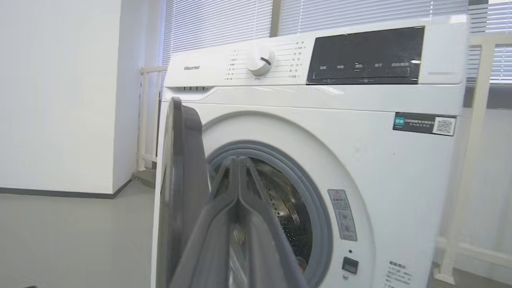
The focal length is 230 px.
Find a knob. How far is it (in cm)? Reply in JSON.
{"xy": [260, 55], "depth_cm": 41.7}
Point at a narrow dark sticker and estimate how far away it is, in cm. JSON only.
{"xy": [432, 124], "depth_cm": 27.8}
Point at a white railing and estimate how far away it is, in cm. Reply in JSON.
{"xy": [455, 247], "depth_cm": 80.9}
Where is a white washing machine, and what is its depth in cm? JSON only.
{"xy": [331, 103], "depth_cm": 35.3}
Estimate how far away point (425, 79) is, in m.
0.283
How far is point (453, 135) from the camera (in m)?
0.266
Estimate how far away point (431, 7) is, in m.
0.951
